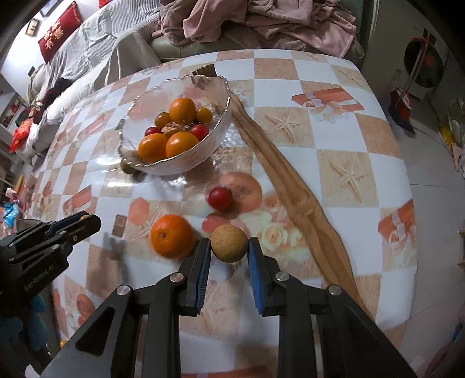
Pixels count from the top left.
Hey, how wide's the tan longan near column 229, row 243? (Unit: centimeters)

approx. 2.6 cm

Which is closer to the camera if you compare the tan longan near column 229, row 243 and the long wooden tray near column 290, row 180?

the tan longan

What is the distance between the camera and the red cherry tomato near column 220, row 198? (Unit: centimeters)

approx. 14.8 cm

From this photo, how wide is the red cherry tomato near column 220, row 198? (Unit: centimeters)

approx. 2.2 cm

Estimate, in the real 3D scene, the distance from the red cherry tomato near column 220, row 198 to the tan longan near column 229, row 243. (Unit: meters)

approx. 0.049 m

